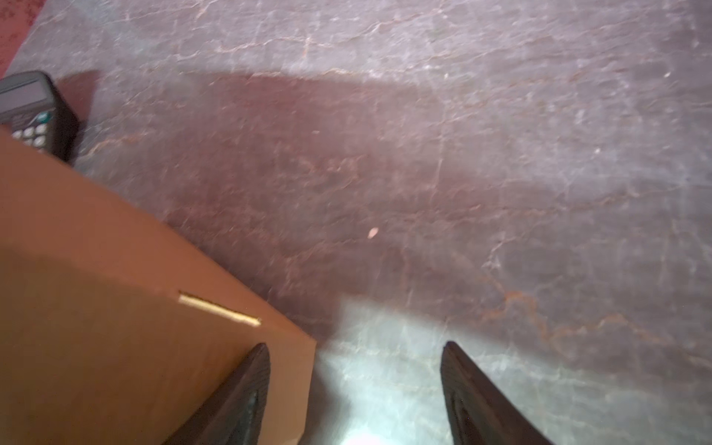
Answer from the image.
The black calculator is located 42.3 centimetres from the end effector's fingertips.
